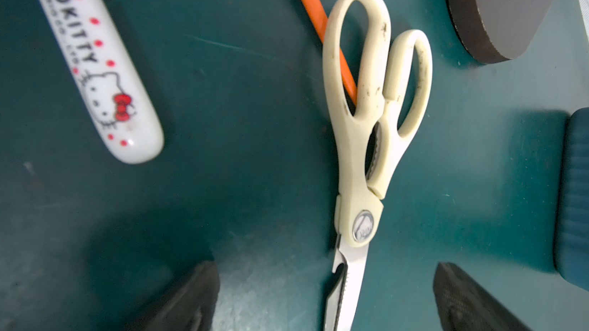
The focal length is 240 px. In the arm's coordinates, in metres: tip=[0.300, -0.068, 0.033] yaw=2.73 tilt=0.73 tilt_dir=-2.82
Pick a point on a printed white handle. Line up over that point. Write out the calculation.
Printed white handle: at (117, 100)
Spot straight below the gripper: (300, 253)
Gap right in the image ≈ -0.064 m
Gap up in the image ≈ 0.062 m
Image right, in the arm's axes = (cos(yaw), sin(yaw)) = (cos(2.73), sin(2.73)) = (-0.916, 0.400)
Image up, in the arm's axes = (-sin(yaw), cos(yaw)) = (-0.400, -0.916)
Move = gap right × image right + gap up × image up = -0.064 × (-0.916, 0.400) + 0.062 × (-0.400, -0.916) = (0.034, -0.082) m
Target = tip + move = (0.300, -0.068) + (0.034, -0.082) = (0.334, -0.150) m
Length of the move = √(0.034² + (-0.082)²) = 0.089 m
Lined up before moving (within 0.02 m)? 0.089 ≥ 0.02, so no
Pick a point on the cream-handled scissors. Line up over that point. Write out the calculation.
Cream-handled scissors: at (381, 87)
Spot straight below the gripper: (300, 253)
Gap right in the image ≈ 0.039 m
Gap up in the image ≈ 0.075 m
Image right, in the arm's axes = (cos(yaw), sin(yaw)) = (cos(2.73), sin(2.73)) = (-0.916, 0.400)
Image up, in the arm's axes = (-sin(yaw), cos(yaw)) = (-0.400, -0.916)
Move = gap right × image right + gap up × image up = 0.039 × (-0.916, 0.400) + 0.075 × (-0.400, -0.916) = (-0.066, -0.053) m
Target = tip + move = (0.300, -0.068) + (-0.066, -0.053) = (0.234, -0.121) m
Length of the move = √((-0.066)² + (-0.053)²) = 0.085 m
Lined up before moving (within 0.02 m)? 0.085 ≥ 0.02, so no
